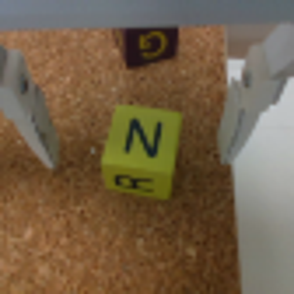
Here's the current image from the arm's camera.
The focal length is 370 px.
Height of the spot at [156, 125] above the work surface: 3.4 cm
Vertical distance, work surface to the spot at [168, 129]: 3.4 cm
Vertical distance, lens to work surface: 18.7 cm
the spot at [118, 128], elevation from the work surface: 3.4 cm
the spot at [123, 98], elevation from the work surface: 0.0 cm
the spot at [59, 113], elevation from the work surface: 0.0 cm
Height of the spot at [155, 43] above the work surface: 1.8 cm
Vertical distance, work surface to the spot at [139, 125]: 3.5 cm
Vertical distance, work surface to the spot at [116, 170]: 2.8 cm
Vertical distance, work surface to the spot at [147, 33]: 2.7 cm
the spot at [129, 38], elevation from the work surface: 2.7 cm
